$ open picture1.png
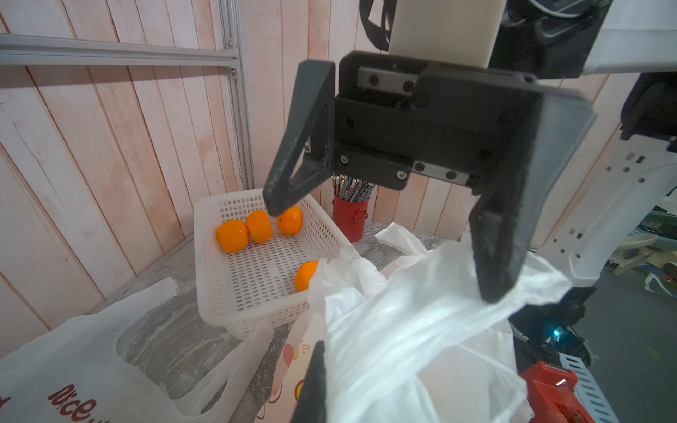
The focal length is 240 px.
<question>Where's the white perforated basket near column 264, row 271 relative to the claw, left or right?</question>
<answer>Left</answer>
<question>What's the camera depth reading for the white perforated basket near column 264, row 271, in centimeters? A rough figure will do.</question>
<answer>51 cm</answer>
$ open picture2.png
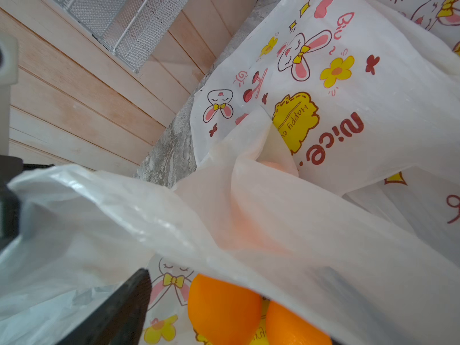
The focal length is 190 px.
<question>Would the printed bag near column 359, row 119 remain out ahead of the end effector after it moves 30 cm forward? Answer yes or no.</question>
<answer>No</answer>
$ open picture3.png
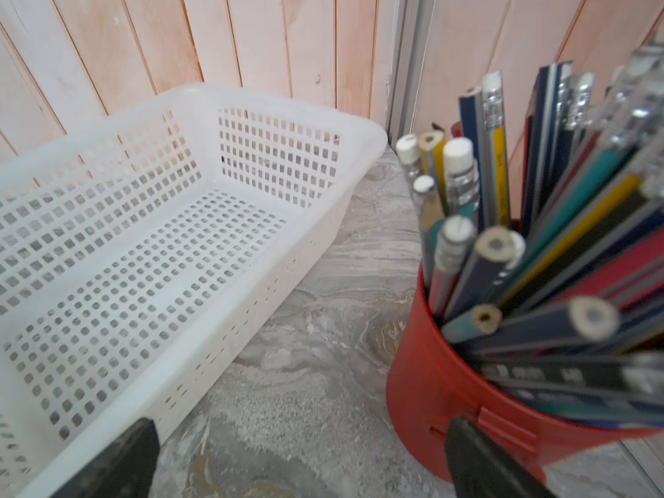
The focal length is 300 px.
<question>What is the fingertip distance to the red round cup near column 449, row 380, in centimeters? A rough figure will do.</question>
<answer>6 cm</answer>
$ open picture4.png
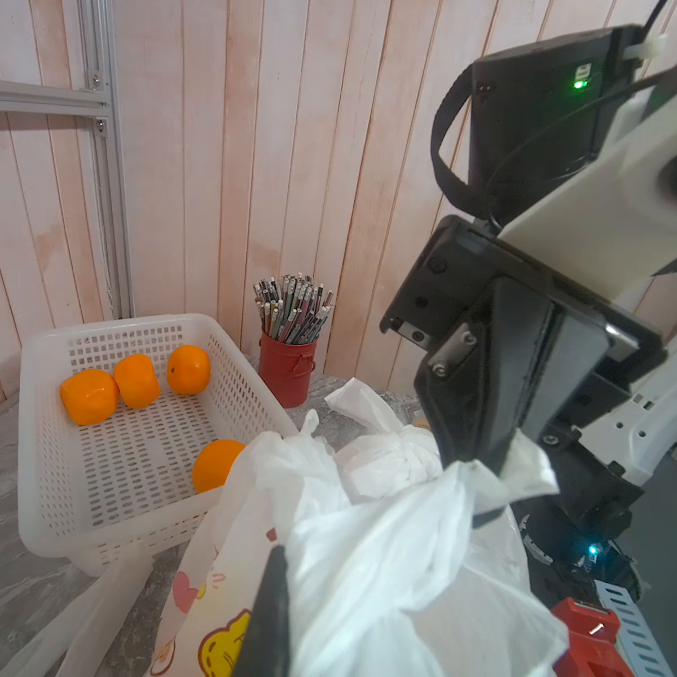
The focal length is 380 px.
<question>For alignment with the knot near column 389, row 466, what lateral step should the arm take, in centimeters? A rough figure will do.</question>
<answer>8 cm right</answer>
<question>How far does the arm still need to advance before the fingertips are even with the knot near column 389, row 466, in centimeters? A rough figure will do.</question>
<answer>18 cm</answer>
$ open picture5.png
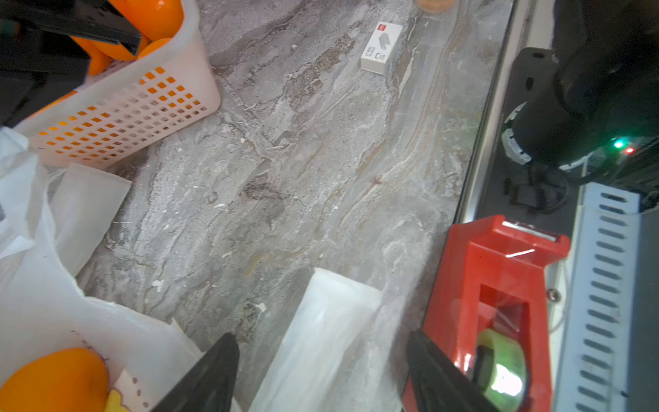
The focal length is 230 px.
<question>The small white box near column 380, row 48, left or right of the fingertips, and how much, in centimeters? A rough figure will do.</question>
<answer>7 cm right</answer>
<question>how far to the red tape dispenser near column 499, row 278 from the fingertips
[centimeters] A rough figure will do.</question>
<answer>14 cm</answer>
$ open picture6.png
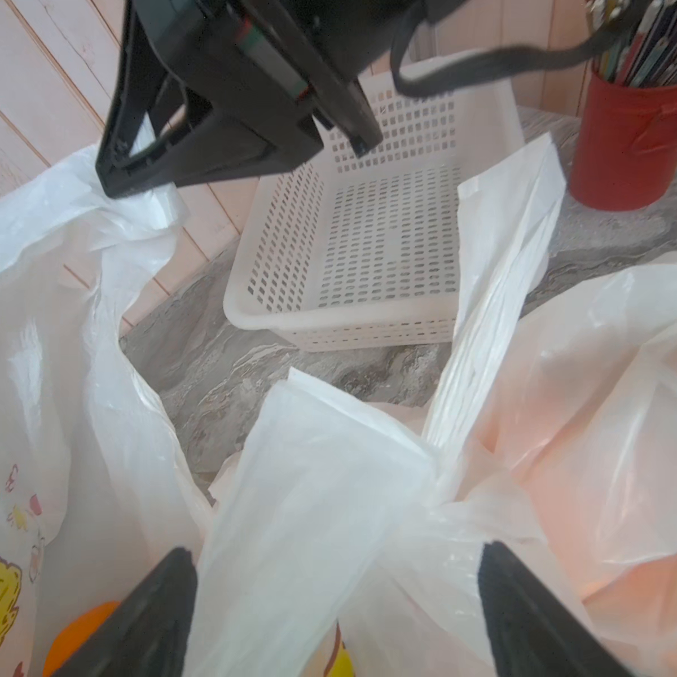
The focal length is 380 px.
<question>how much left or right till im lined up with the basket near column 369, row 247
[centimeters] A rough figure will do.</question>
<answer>4 cm right</answer>
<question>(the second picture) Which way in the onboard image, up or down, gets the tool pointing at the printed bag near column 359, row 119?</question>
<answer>Up</answer>
